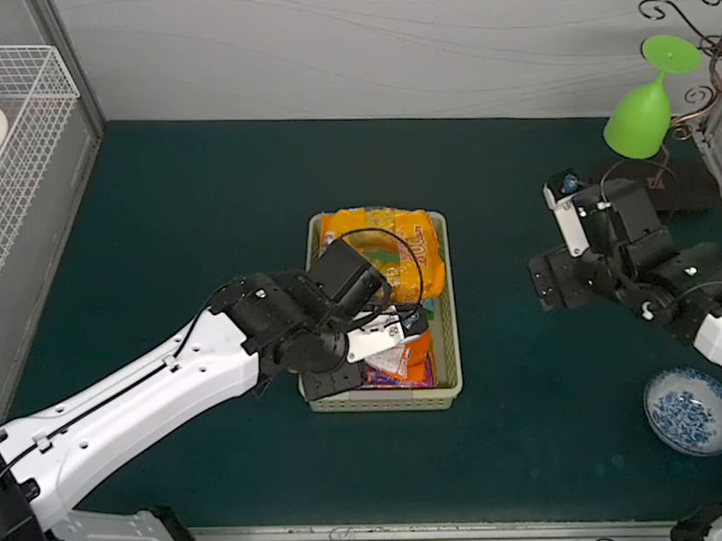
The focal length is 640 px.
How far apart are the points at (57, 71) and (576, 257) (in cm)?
65.3
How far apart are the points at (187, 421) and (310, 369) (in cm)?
11.3
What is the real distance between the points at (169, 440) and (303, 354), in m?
0.12
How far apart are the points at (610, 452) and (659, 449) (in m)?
0.06
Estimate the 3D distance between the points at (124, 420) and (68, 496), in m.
0.06
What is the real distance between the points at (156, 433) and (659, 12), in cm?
85.2
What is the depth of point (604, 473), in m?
0.84
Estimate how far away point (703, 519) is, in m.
0.68
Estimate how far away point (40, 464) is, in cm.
41.9
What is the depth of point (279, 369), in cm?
54.6
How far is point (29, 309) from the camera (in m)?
1.03
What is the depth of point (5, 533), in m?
0.38
